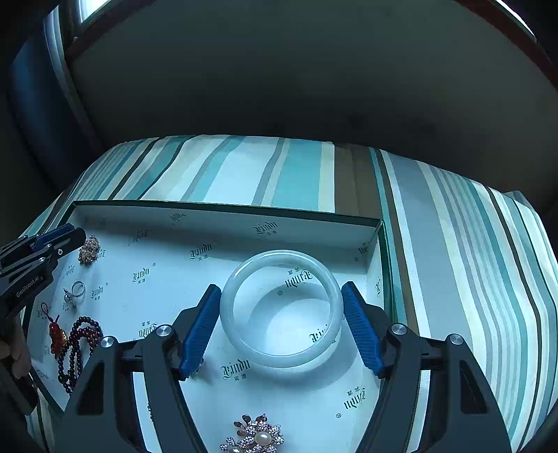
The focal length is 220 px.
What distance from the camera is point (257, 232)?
151 millimetres

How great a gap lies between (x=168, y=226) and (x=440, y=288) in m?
0.241

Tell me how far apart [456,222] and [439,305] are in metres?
0.112

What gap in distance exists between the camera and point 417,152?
44.4 cm

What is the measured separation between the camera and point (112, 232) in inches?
6.95

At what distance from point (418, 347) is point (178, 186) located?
0.239 meters

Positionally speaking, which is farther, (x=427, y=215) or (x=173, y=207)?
(x=427, y=215)

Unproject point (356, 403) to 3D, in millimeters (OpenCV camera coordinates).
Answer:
(46, 103, 93)

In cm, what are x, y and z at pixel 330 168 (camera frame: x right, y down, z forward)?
(5.6, -7.4, 23.1)

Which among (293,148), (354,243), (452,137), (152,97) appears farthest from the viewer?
(152,97)

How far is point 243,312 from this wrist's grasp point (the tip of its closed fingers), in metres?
0.030

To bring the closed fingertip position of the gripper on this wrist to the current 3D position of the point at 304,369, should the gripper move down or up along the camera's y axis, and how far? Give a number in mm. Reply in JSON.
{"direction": "down", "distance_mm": 45}

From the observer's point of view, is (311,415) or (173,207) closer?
(311,415)

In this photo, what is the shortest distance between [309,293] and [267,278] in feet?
0.100

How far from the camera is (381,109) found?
1.265 ft

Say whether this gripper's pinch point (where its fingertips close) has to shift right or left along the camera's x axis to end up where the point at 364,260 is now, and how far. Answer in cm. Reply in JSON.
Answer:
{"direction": "right", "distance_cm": 5.9}

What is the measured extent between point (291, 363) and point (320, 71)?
1.592 feet

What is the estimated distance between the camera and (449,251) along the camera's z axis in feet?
0.538

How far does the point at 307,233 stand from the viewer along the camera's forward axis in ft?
0.472

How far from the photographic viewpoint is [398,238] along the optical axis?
0.176m

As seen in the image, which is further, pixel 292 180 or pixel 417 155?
pixel 417 155

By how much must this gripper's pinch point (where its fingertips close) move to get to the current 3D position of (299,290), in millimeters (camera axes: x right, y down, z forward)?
(11, 2, 9)

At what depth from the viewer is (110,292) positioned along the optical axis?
5.51 inches

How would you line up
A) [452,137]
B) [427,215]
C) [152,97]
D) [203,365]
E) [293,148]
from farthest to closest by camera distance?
[152,97]
[452,137]
[293,148]
[427,215]
[203,365]

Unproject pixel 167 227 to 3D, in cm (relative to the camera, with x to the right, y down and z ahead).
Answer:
(-9.7, -0.6, 16.5)

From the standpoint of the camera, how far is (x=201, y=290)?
14.2cm

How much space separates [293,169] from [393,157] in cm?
14.5
